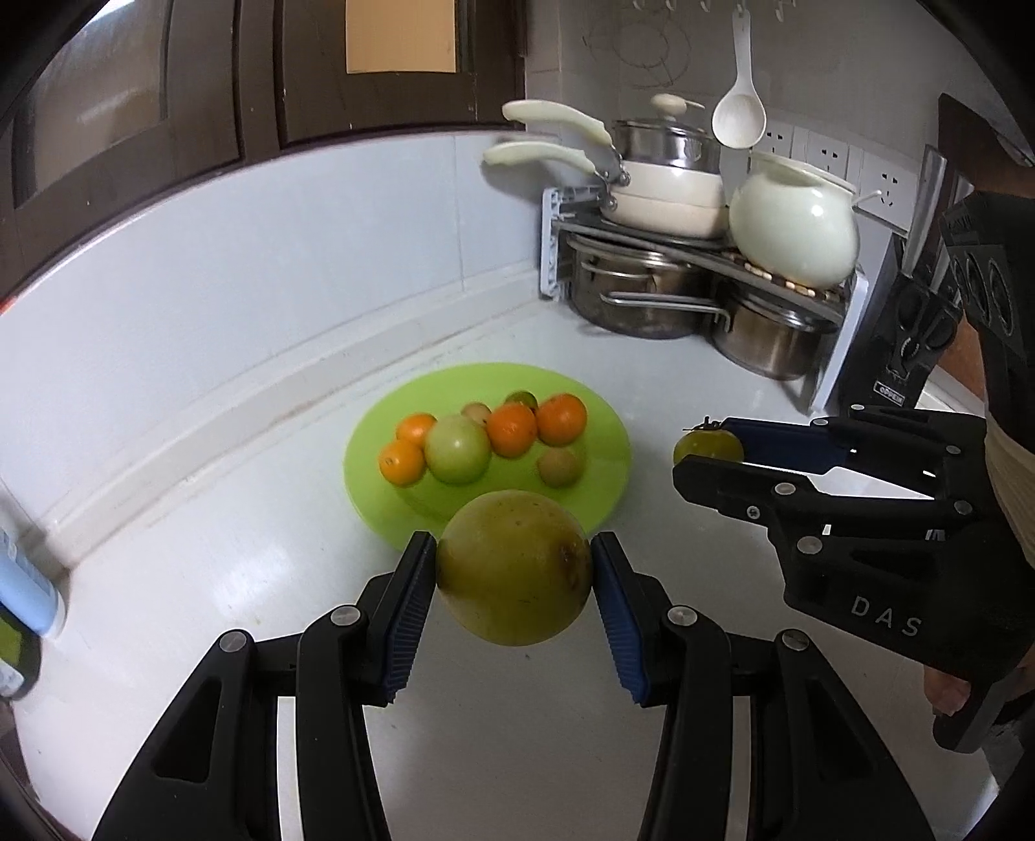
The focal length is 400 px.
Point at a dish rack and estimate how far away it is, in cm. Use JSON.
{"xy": [566, 206], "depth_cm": 46.1}
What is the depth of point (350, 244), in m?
0.336
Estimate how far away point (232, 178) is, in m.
0.215
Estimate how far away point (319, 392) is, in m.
0.376
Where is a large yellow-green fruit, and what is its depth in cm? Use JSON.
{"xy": [512, 559], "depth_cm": 9.6}
